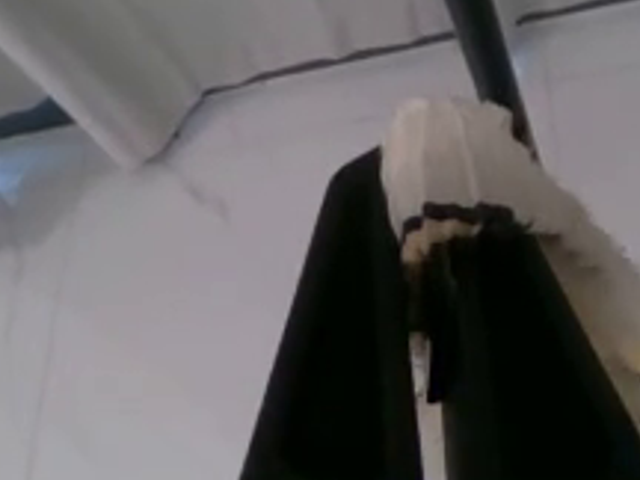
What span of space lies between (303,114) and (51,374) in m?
0.540

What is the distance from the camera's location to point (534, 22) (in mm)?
1426

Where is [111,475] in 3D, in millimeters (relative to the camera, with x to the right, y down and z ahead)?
(-283, 319, 1328)

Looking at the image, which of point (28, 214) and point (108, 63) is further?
point (28, 214)

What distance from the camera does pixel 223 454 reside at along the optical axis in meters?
1.282

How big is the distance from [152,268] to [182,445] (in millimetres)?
283

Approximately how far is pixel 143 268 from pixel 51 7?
406 millimetres

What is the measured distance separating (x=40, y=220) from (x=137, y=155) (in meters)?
0.207

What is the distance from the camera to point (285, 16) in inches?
56.30

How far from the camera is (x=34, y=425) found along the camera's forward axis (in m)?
1.403

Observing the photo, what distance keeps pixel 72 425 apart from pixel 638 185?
842 mm

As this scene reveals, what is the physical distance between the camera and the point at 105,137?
1.445 m

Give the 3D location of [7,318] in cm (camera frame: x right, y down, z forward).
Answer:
(-48.2, 12.1, 150.5)

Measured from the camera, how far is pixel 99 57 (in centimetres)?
138.0

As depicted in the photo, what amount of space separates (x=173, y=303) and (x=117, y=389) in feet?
0.474

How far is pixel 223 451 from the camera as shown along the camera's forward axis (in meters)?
1.286

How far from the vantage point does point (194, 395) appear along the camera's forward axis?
1.342 m

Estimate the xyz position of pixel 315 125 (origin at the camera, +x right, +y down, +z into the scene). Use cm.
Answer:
(-0.7, -17.3, 147.6)

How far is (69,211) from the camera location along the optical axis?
1558 millimetres
